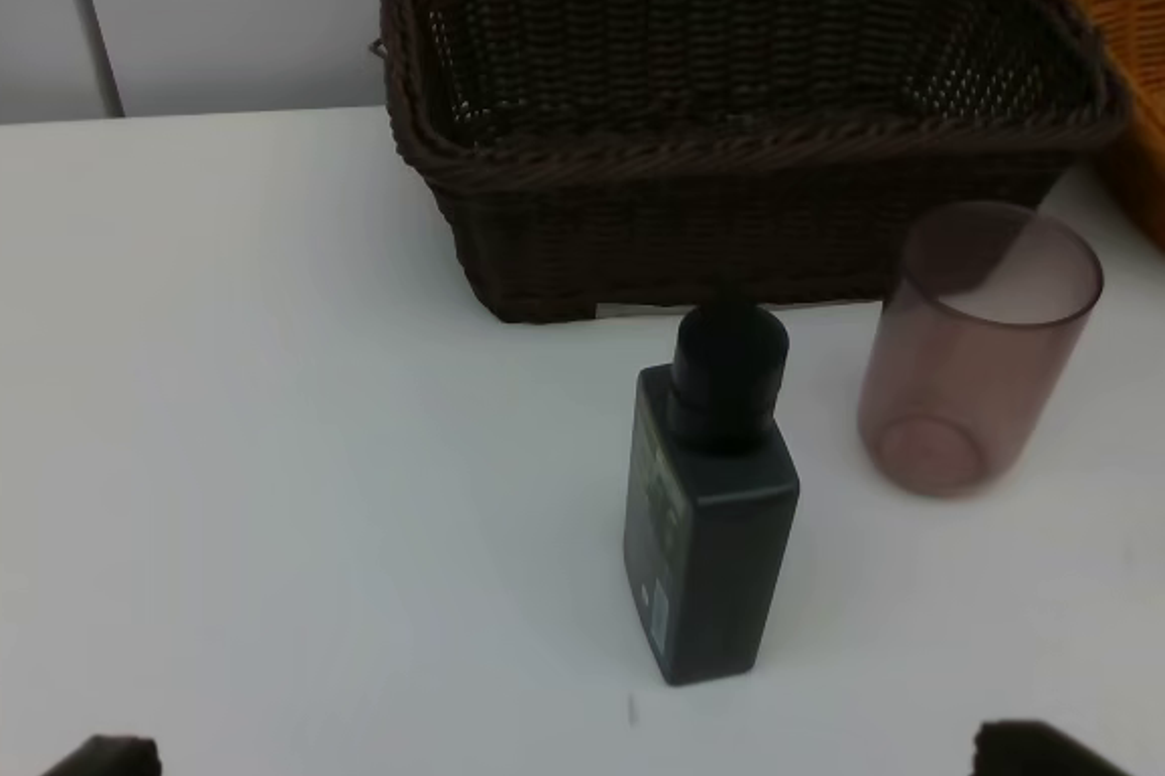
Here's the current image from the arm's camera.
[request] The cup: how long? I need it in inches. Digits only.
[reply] 4.4
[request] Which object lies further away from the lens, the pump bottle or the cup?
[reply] cup
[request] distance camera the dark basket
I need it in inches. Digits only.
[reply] 19.8
